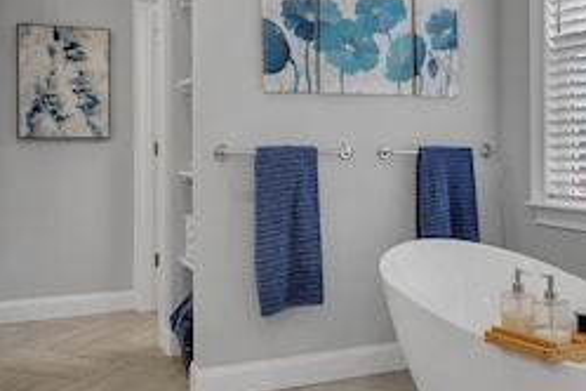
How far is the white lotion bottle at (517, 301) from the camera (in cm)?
169.4
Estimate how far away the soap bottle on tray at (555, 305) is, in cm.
166.6
